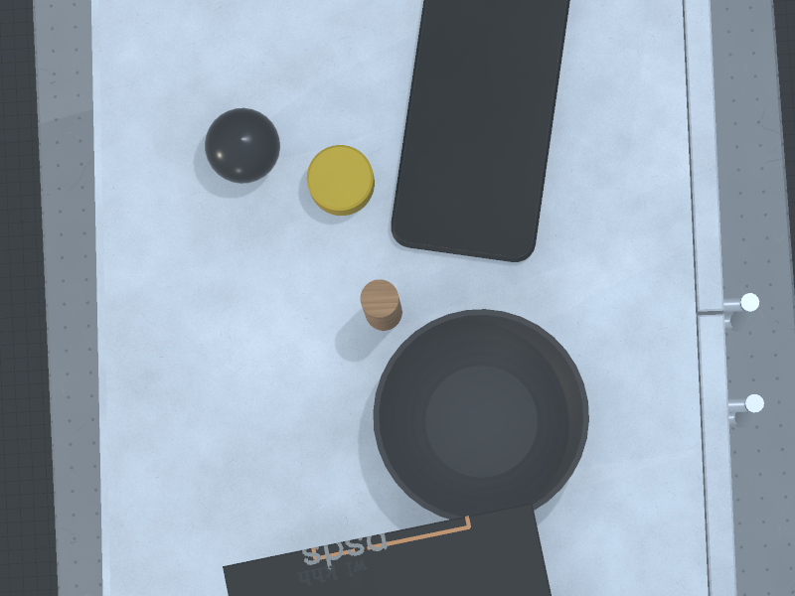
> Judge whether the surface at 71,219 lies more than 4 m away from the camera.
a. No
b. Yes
a
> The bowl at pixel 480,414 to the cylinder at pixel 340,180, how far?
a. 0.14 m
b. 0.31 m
a
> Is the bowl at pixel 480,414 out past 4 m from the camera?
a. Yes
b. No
b
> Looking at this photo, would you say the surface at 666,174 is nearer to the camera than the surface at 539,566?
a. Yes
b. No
b
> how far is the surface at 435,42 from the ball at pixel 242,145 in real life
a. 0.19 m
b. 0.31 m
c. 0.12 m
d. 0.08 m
c
